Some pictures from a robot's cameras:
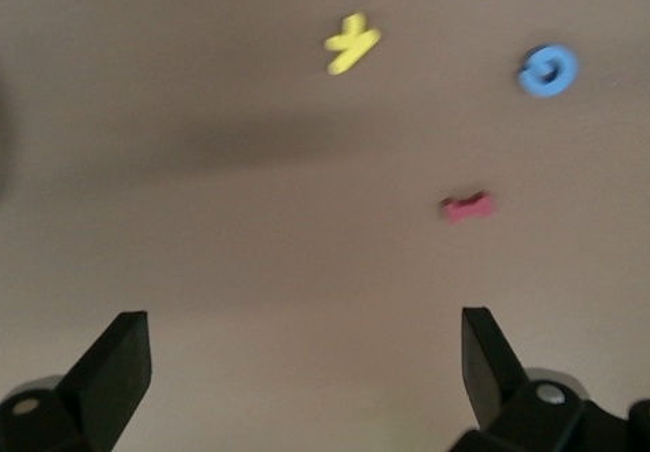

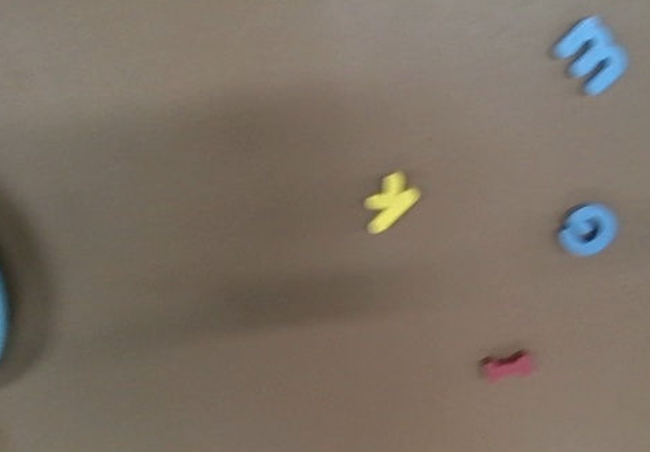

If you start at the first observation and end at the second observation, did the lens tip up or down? up
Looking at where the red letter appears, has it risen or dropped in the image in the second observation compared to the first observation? dropped
